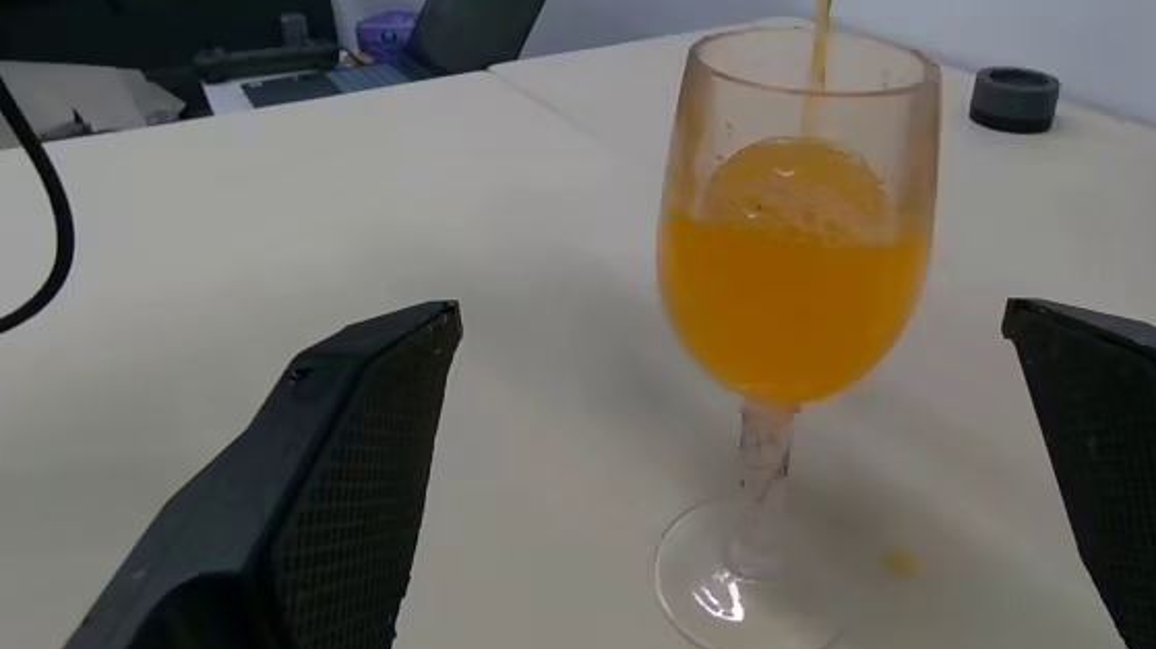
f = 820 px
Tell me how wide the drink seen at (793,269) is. Close to 6.3 centimeters.
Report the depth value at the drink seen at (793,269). That's 18.2 centimeters.
